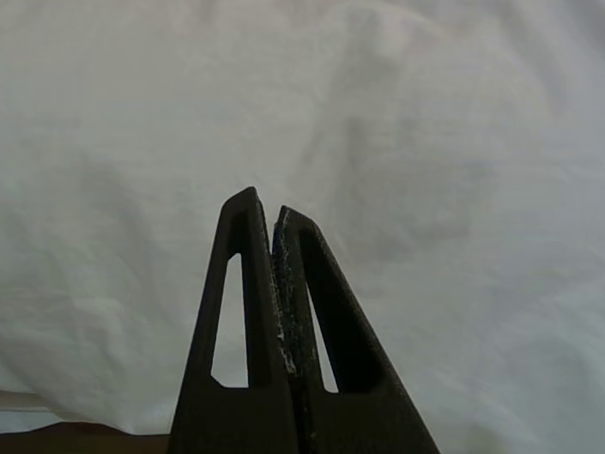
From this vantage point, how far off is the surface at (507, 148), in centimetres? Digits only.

31.4

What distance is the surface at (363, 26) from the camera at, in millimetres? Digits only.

340

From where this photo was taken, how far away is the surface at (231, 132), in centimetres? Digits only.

30.5

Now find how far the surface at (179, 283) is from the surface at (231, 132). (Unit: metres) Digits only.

0.088

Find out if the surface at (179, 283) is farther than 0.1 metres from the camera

Yes

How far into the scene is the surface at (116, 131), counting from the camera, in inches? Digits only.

11.5

